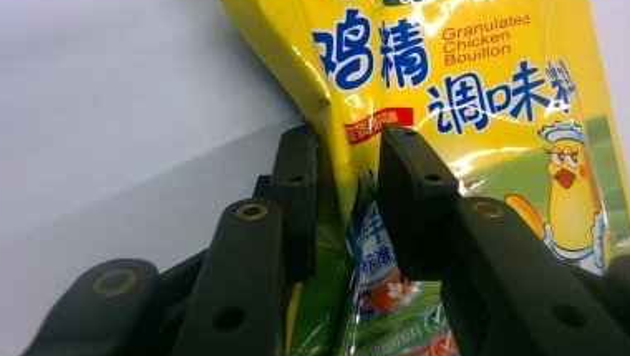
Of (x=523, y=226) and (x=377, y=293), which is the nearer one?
(x=523, y=226)

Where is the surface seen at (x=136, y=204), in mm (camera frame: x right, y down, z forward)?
(-46, 7, 93)

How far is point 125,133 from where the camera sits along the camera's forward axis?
0.094 meters

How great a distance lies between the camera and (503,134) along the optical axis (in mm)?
113

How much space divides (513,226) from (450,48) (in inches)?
2.65

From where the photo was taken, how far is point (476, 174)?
0.108m

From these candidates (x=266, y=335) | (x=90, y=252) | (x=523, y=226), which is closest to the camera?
(x=266, y=335)

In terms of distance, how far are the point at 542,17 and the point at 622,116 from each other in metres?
0.074

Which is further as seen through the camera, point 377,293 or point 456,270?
point 377,293

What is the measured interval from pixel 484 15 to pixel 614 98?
0.081 m

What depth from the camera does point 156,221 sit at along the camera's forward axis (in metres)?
0.094

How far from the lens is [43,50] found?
3.56 inches

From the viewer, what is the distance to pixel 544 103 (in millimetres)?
113

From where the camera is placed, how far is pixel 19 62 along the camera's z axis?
8.9 cm

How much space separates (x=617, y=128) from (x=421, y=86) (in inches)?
3.91

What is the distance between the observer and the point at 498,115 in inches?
4.41

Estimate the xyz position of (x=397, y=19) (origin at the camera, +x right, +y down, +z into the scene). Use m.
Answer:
(0.026, -0.050, 0.111)

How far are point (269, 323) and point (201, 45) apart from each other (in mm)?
81

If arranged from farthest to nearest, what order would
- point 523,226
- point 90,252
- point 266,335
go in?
point 90,252 → point 523,226 → point 266,335

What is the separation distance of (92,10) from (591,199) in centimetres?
15.8

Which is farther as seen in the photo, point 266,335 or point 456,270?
point 456,270

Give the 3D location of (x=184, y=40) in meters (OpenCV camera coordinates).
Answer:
(-0.036, -0.038, 0.100)

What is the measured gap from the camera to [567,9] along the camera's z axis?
13.7cm
